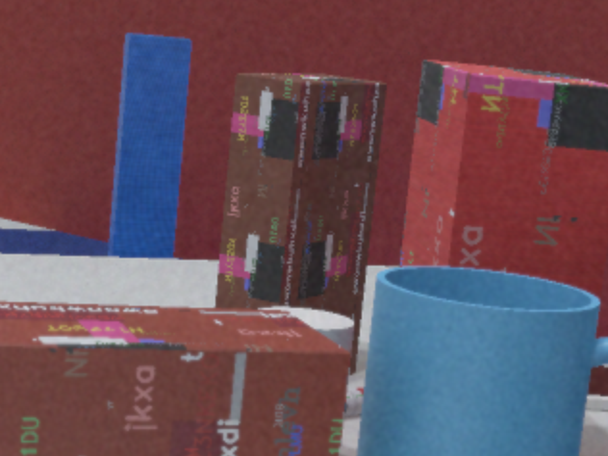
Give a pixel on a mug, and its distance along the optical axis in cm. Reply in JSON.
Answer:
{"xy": [485, 418], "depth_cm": 57.9}

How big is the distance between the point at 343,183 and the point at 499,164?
0.18m

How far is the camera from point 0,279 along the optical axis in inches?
41.13

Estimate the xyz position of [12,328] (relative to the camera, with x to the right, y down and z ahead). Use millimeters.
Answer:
(-95, 33, 547)

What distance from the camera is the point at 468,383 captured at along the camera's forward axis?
57.8cm

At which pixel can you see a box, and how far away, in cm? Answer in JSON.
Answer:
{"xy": [133, 441], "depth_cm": 54.3}

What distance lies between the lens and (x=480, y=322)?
57.5 centimetres

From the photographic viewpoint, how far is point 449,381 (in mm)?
580

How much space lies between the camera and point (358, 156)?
84.9 centimetres

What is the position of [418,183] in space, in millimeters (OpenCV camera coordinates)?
(51, -20, 746)

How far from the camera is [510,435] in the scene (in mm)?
581

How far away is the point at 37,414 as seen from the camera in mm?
531

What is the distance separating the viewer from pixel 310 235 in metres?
0.82
